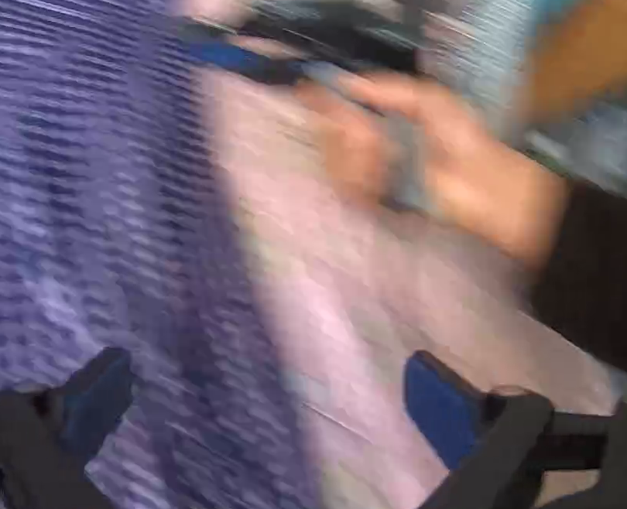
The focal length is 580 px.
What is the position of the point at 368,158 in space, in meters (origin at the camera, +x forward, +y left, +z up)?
(0.370, -0.035, 0.061)

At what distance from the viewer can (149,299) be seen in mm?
269

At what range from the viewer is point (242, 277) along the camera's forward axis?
1.049ft

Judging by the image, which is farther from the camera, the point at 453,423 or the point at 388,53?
the point at 388,53

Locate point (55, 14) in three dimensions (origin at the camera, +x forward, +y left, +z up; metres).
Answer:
(0.305, 0.154, 0.145)

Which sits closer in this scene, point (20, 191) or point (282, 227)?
point (20, 191)

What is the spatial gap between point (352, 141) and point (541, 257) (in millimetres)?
151

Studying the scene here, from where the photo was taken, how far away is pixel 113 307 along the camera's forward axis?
0.25 m

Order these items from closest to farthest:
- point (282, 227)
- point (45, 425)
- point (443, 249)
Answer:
point (45, 425) < point (282, 227) < point (443, 249)

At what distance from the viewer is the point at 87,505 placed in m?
0.06

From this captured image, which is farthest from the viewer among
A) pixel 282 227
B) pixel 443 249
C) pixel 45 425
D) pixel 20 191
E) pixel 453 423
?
pixel 443 249

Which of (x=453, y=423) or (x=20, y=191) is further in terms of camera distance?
(x=20, y=191)

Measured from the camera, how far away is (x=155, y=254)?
0.930ft

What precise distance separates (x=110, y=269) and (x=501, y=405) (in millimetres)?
207

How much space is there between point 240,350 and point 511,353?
301mm

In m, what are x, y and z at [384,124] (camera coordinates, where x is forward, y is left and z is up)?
(0.373, -0.047, 0.084)

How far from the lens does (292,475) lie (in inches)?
10.73

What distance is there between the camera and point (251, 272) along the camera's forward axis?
32.7cm

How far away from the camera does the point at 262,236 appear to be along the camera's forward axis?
349mm

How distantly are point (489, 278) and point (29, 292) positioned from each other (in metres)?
0.43

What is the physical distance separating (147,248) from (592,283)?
28.3cm

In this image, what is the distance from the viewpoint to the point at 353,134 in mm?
370

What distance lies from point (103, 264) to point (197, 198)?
8.2cm
